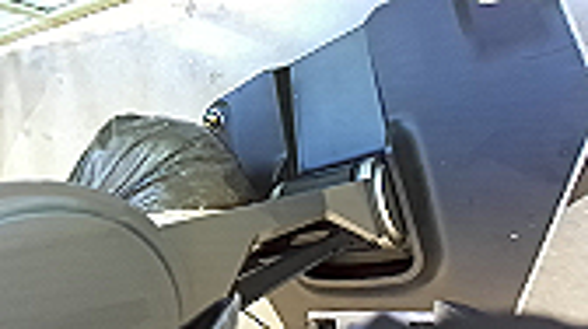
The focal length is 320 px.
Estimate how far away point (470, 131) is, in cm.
40.5
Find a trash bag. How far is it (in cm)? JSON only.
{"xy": [155, 159], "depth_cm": 41.5}
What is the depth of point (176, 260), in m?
0.172
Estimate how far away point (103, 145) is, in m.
0.434
